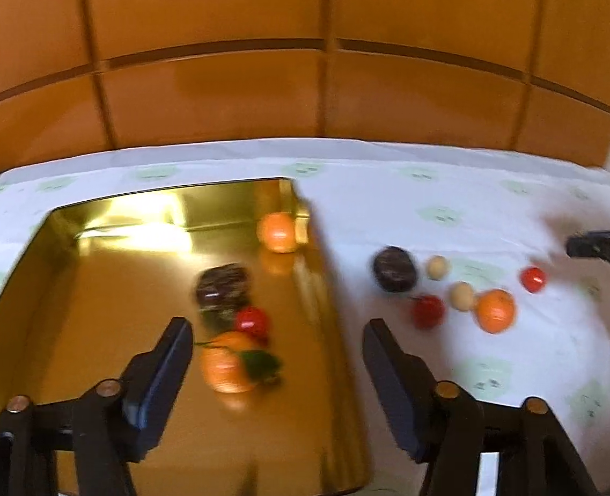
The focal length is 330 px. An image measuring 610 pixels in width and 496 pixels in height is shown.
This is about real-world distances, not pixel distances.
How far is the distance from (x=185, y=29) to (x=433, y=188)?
0.430m

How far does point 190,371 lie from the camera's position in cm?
22.2

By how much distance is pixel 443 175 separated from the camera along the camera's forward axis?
457 millimetres

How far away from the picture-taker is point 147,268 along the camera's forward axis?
0.966ft

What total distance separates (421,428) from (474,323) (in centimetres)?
23.7

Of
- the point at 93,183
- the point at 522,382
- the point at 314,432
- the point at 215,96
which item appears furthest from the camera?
the point at 215,96

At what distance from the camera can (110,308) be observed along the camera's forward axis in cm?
25.6

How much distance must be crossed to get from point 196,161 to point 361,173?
0.782 ft

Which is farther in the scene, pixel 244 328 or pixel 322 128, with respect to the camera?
pixel 322 128

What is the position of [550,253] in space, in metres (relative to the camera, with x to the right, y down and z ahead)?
(0.323, 0.010, 0.344)

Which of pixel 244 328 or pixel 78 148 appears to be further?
pixel 78 148

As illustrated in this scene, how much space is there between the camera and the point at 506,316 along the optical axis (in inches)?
9.46

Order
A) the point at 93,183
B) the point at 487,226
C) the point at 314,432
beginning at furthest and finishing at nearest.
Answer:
the point at 93,183, the point at 487,226, the point at 314,432

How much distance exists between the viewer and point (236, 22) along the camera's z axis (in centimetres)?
39.2

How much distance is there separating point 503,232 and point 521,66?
0.348m

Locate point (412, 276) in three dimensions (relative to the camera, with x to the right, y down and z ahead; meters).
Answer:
(0.096, 0.026, 0.283)

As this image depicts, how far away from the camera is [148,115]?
47.9cm

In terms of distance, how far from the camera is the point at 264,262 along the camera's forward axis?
12.10 inches

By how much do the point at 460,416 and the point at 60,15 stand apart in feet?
2.145

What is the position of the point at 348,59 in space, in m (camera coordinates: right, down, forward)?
(0.073, -0.288, 0.447)

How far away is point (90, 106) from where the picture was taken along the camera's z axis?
1.470ft

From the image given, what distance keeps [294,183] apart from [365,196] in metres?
0.124

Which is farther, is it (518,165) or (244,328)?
(518,165)
